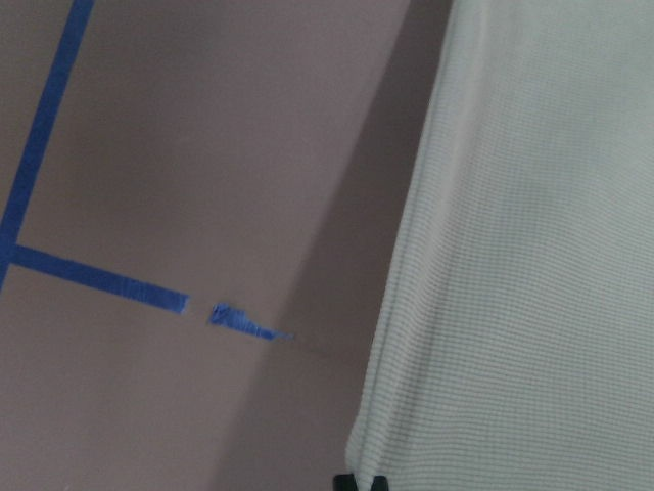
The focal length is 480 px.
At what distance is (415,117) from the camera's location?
0.774 ft

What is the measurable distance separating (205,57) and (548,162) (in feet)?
0.576

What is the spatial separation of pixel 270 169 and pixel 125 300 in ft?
0.308

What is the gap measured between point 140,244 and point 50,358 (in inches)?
2.64

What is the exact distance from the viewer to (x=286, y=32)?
0.234m

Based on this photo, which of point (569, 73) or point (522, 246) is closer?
point (522, 246)

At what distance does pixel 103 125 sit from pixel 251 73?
2.98 inches

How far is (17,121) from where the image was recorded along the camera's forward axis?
226 millimetres

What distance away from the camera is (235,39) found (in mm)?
233

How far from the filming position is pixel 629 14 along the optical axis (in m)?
0.243

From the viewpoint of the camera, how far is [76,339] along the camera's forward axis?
0.737 ft

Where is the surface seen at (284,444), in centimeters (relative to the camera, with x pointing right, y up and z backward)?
(-2.1, -9.5, -23.0)

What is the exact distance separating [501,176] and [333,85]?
93 mm

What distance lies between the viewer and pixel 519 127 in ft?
0.770

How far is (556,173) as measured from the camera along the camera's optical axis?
9.15 inches

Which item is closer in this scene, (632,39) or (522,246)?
(522,246)

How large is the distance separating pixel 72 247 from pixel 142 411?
0.085 m

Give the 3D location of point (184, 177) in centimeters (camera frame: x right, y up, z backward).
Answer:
(-7.0, 3.4, -23.1)

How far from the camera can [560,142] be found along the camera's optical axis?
9.31 inches

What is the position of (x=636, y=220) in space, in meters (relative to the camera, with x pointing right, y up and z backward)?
(0.156, 0.014, -0.239)
